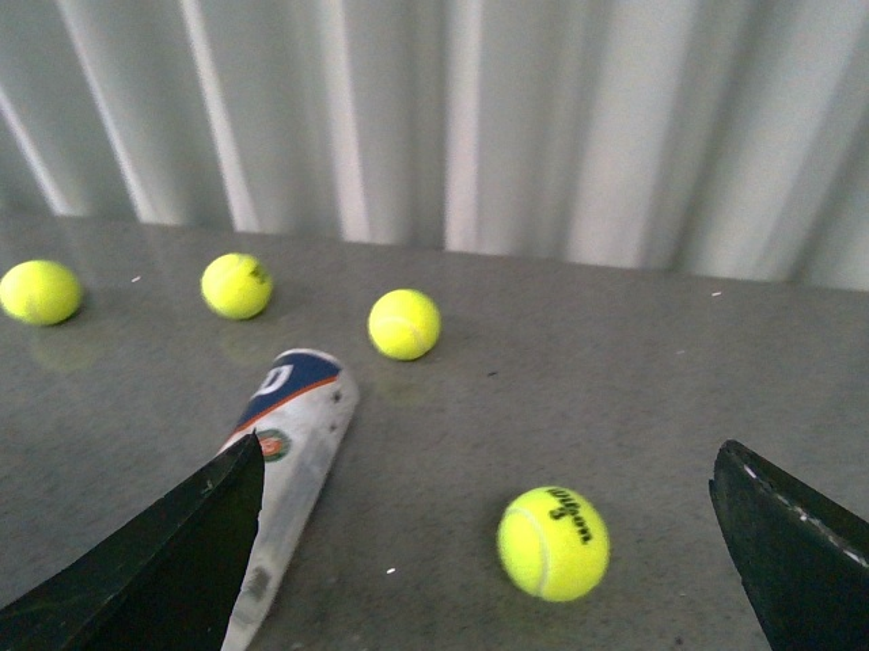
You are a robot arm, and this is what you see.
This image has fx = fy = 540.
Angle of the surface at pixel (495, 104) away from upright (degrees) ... 2
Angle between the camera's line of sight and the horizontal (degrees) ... 37
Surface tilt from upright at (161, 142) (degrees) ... 4
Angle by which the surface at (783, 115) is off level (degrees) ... 87
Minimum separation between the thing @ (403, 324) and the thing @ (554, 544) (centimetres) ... 19.5
